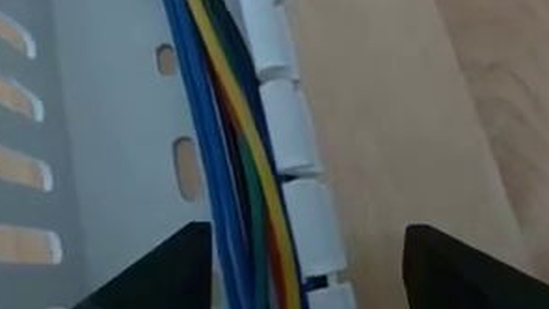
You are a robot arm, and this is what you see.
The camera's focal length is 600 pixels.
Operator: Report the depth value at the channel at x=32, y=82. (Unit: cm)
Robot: Roughly 12.2 cm.
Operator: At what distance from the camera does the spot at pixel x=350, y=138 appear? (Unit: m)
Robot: About 0.127 m from the camera.
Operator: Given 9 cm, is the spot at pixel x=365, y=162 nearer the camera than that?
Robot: no
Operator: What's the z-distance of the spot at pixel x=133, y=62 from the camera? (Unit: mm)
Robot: 133 mm.
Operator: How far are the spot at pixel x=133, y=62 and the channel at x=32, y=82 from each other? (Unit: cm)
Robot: About 2.2 cm apart.
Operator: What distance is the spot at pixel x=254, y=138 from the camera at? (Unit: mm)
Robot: Roughly 108 mm.
